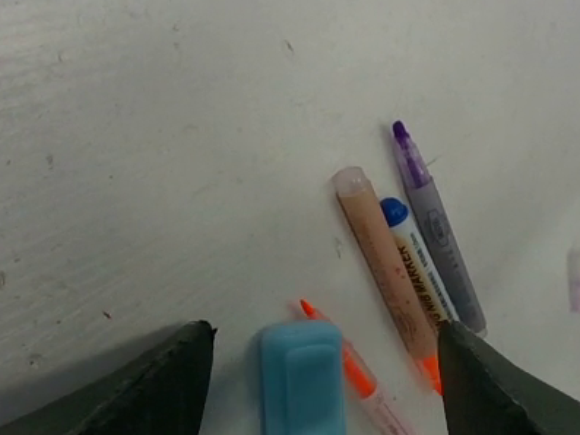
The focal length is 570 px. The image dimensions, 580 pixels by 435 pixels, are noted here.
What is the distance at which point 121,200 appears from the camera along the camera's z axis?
141mm

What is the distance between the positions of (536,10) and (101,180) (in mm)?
255

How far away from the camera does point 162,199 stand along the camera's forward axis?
0.148 m

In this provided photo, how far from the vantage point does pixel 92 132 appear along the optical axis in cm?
13.7

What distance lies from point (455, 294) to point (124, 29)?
0.524 ft

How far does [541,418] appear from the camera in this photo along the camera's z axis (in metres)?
0.079

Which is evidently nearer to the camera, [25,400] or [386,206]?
[25,400]

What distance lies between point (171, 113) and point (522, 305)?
0.216 m

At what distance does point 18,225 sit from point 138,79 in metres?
0.044

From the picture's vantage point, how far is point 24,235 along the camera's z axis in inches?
5.00

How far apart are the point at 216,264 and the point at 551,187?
8.92 inches

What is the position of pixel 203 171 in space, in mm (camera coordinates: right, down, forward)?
(-22, -12, 156)

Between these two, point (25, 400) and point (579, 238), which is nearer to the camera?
point (25, 400)

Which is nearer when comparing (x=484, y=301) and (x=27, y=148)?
(x=27, y=148)

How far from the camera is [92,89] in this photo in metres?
0.137

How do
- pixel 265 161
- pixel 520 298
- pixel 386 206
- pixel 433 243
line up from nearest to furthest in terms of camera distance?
pixel 265 161 < pixel 386 206 < pixel 433 243 < pixel 520 298

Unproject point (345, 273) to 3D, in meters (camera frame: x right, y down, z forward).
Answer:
(0.019, 0.019, 0.194)

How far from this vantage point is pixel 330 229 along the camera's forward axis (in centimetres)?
18.9

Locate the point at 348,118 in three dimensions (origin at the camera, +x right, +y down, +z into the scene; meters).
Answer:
(0.020, -0.033, 0.194)

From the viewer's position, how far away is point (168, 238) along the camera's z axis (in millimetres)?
150

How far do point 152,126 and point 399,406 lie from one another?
140 millimetres

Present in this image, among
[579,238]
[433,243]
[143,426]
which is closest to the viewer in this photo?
[143,426]

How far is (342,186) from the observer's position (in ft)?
0.614
